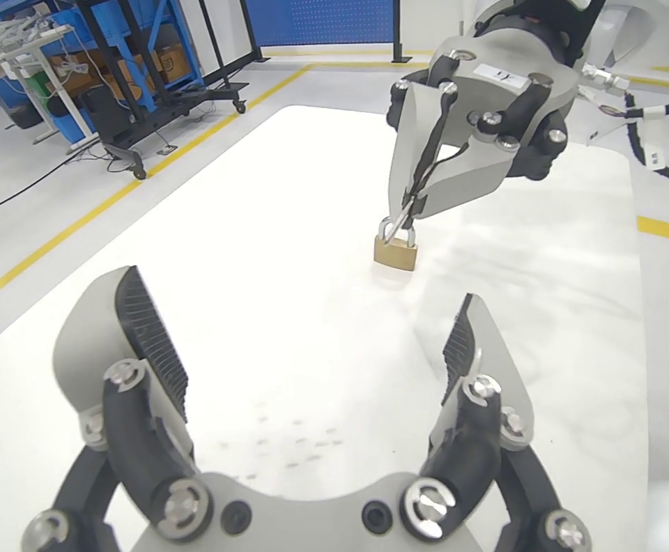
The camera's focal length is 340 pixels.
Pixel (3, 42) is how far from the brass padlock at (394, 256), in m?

3.452 m

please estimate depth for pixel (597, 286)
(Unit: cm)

33.2 cm

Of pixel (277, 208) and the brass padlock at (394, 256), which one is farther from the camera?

pixel (277, 208)

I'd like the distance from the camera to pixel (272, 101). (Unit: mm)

2687 mm

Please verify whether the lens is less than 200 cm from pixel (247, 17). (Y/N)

N

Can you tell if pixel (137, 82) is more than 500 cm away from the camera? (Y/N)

N

